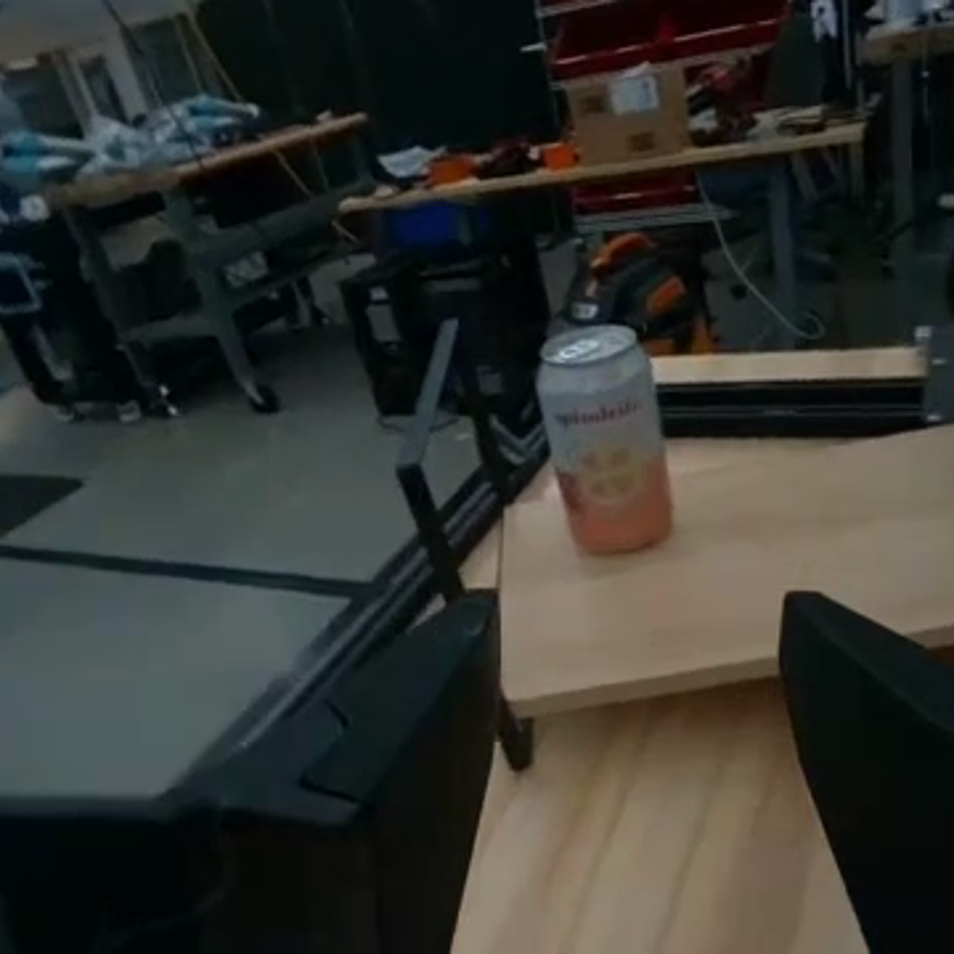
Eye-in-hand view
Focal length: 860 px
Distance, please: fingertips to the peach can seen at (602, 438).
The gap is 36.6 centimetres.

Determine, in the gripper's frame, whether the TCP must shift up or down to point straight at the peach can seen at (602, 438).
It's down in the gripper's frame.

